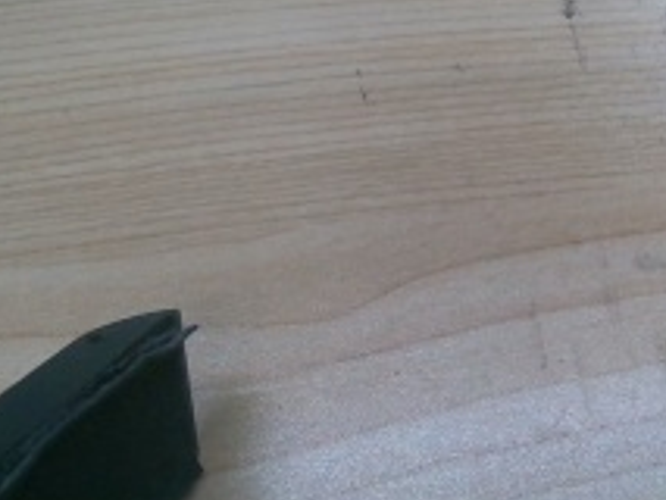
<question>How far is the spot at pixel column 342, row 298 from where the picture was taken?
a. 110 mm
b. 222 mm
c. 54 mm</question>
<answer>a. 110 mm</answer>
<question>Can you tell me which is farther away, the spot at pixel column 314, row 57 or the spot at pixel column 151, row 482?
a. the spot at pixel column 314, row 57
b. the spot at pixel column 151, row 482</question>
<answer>a. the spot at pixel column 314, row 57</answer>
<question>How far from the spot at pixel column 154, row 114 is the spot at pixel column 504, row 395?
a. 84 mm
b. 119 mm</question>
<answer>a. 84 mm</answer>
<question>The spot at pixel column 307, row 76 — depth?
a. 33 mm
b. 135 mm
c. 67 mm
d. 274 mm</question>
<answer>b. 135 mm</answer>
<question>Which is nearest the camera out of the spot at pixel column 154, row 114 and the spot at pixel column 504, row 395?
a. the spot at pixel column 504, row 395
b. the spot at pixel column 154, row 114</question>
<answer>a. the spot at pixel column 504, row 395</answer>
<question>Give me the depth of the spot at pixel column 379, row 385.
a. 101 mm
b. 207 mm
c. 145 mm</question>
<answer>a. 101 mm</answer>
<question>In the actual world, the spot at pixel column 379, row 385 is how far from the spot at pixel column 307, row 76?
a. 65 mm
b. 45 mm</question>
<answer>a. 65 mm</answer>
